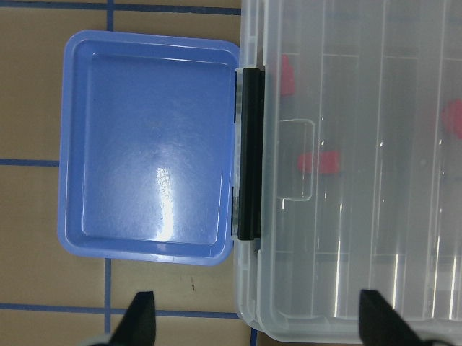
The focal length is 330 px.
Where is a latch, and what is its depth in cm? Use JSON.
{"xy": [249, 151], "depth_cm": 34.0}
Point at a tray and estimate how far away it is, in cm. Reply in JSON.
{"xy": [145, 145], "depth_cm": 51.3}
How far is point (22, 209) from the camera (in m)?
0.524
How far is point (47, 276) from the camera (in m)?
0.533
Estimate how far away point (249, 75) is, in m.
0.333
